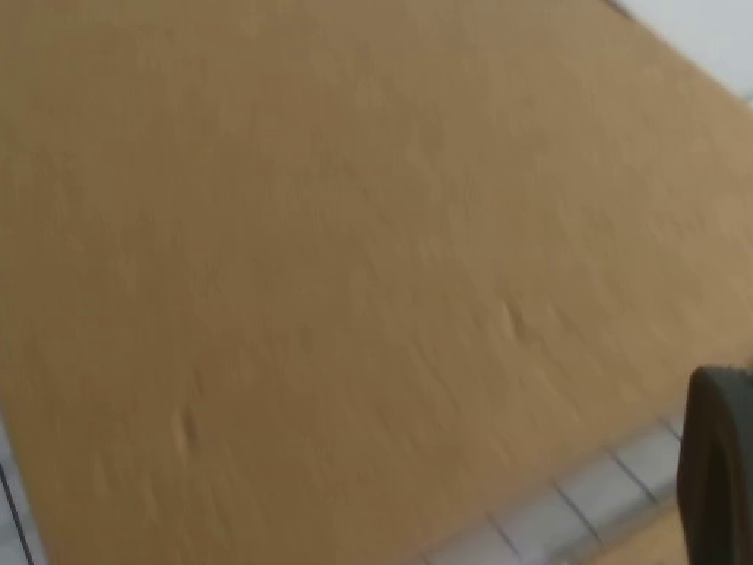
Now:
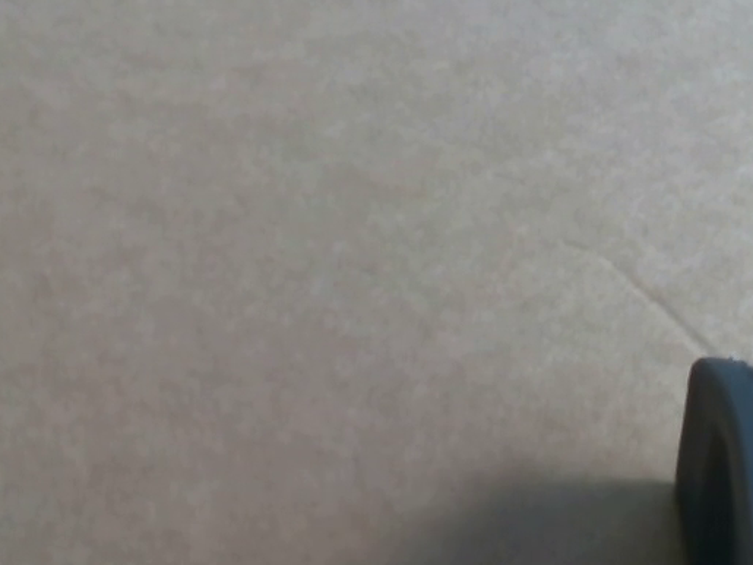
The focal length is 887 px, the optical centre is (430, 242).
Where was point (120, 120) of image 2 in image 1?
[142, 90]
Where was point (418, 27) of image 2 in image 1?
[309, 56]
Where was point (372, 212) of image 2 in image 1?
[259, 139]
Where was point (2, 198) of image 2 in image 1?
[79, 120]
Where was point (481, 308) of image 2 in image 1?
[302, 182]
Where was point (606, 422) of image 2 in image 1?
[346, 230]
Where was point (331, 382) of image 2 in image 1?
[220, 204]
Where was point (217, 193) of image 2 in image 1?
[183, 125]
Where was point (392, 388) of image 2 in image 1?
[248, 209]
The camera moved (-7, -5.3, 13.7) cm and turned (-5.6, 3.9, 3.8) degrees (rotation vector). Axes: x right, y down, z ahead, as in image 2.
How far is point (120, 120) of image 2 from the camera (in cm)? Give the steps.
In image 1: (142, 90)
Lens distortion: small
Without the rotation = (142, 90) rotated by (5.6, -3.9, -3.8) degrees = (54, 16)
Disparity in y = 16 - 120 = -104 px
Pixels from centre = 16 - 242 = -226 px
Depth = (focal length · move down - pixels from centre · move ahead) / disparity = (887 · (-5.3) - (-226) · 13.7) / (-104) = (-4701.1 - (-3096.2)) / (-104) = -1604.9 / (-104) = 15.4 cm
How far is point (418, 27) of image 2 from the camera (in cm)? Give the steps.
In image 1: (309, 56)
Lens distortion: small
Without the rotation = (309, 56) rotated by (5.6, -3.9, -3.8) degrees = (227, -29)
Disparity in x = 227 - 418 = -191 px
Pixels from centre = 227 - 430 = -203 px
Depth = (focal length · move right - pixels from centre · move ahead) / disparity = (887 · (-7) - (-203) · 13.7) / (-191) = (-6209 - (-2781.1)) / (-191) = -3427.9 / (-191) = 17.9 cm
